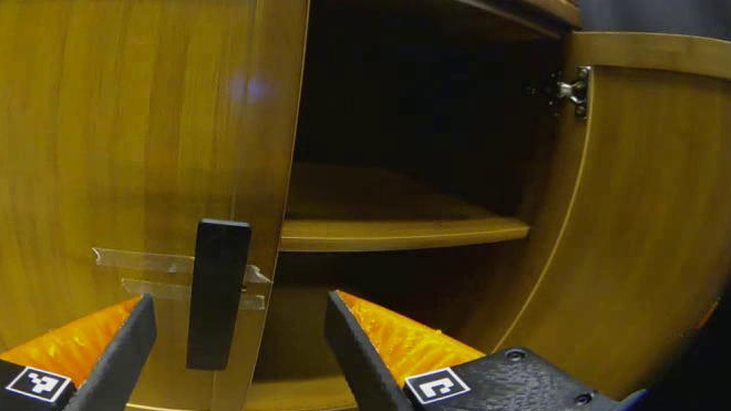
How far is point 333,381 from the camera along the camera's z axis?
0.424m

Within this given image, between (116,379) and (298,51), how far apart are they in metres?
0.210

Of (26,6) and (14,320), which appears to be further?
(14,320)

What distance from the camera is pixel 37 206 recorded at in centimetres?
15.9

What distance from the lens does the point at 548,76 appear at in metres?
0.315

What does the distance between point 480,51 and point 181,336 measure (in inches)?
18.83

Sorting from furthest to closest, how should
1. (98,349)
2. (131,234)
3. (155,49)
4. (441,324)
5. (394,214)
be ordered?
1. (441,324)
2. (394,214)
3. (131,234)
4. (155,49)
5. (98,349)

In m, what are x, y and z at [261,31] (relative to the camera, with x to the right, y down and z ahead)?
(-0.056, -0.116, 0.179)

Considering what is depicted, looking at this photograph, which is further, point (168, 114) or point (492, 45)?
point (492, 45)

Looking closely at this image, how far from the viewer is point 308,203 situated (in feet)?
1.094

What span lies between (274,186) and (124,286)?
13.9 centimetres

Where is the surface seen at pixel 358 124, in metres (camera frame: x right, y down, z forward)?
(-0.009, -0.149, 0.572)

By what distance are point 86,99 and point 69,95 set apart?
0.49 inches

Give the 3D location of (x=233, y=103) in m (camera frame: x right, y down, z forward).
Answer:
(-0.077, -0.068, 0.190)

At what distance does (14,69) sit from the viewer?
4.60 inches

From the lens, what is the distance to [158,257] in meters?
0.210

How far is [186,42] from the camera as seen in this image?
0.162m

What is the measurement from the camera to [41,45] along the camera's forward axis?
0.394 ft

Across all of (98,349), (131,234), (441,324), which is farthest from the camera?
(441,324)

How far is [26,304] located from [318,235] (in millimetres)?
252

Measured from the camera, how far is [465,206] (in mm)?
395

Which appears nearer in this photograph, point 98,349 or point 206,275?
point 98,349

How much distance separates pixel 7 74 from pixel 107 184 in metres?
0.109
